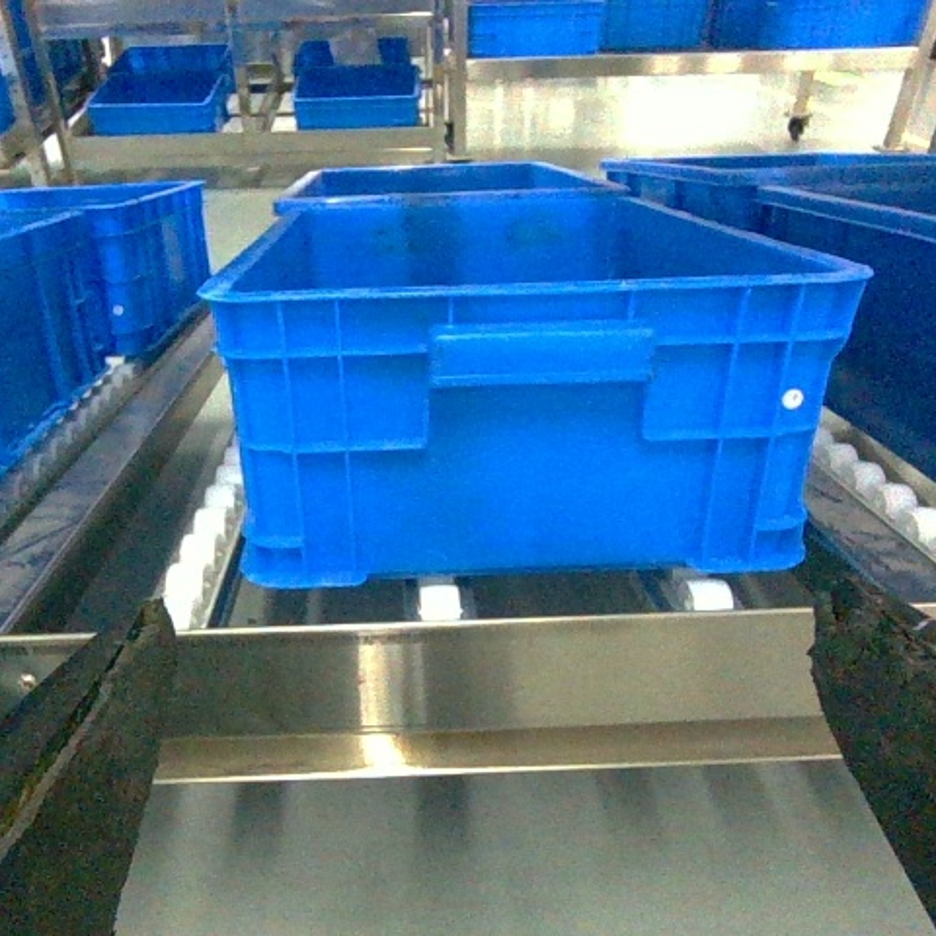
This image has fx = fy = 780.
Query: Tell me the distance from the camera to the blue crate located at (488, 381). In centimetres, please. Return JSON.
Result: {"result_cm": 35.6}
Query: Can you confirm the blue crate located at (488, 381) lies to the right of the end effector? Return JSON.
Result: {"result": true}
